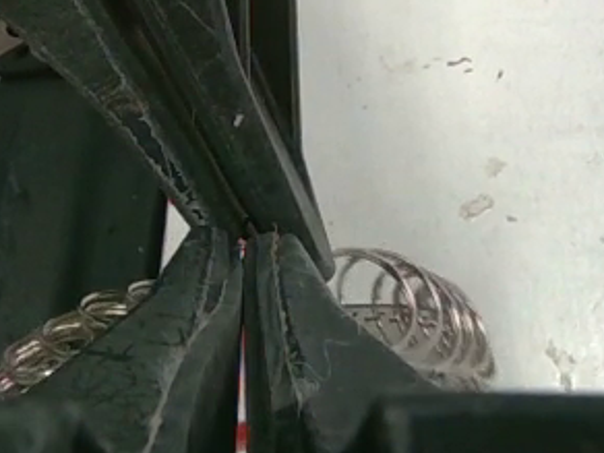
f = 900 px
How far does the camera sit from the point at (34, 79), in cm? ~36.8 centimetres
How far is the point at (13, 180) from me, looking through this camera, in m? ~0.344 metres
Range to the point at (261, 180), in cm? ~15.3 centimetres
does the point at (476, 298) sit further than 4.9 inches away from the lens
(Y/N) Y
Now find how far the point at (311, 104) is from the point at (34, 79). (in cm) ~12.1 centimetres
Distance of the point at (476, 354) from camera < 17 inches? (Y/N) Y
